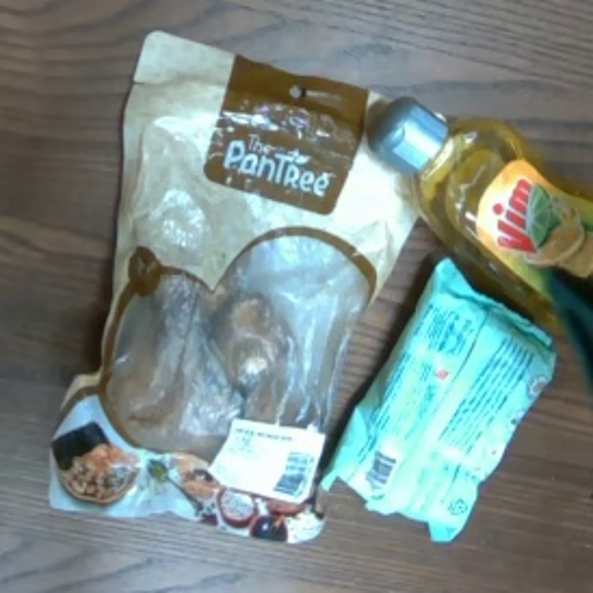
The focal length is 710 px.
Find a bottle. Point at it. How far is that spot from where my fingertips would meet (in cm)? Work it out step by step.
Where the fingertips would meet: at (212, 464), depth ≈ 9.5 cm
Bottle: at (526, 223), depth ≈ 31.3 cm
Forward = object depth - fingertip depth = 31.3 - 9.5 = 21.8 cm
Right of the fingertips ≈ 13.8 cm
Down from the fingertips ≈ -3.0 cm
Straight-line distance = sqrt(forward^2 + right^2 + down^2) = sqrt(21.8^2 + 13.8^2 + (-3.0)^2) = 26.0 cm
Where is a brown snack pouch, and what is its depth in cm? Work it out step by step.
Pixel: (267, 213)
Edges: (192, 517), (289, 75)
Size in pixels = sqrt((289 - 192)^2 + (517 - 75)^2) = 453 px
Real size ≈ 21.7 cm
Distance from the camera = focal length * real size / size in pixels = 710 * 21.7 / 453 = 34.0 cm
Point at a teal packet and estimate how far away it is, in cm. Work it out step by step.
Pixel: (464, 377)
Edges: (386, 511), (503, 306)
Size in pixels = sqrt((503 - 386)^2 + (511 - 306)^2) = 236 px
Real size ≈ 11.8 cm
Distance from the camera = focal length * real size / size in pixels = 710 * 11.8 / 236 = 35.5 cm
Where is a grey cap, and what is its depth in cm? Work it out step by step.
Pixel: (405, 126)
Edges: (378, 115), (434, 155)
Size in pixels = sqrt((434 - 378)^2 + (155 - 115)^2) = 69 px
Real size ≈ 3.1 cm
Distance from the camera = focal length * real size / size in pixels = 710 * 3.1 / 69 = 31.9 cm
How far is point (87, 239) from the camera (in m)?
0.348
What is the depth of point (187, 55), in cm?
34.0
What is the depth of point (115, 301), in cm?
32.7
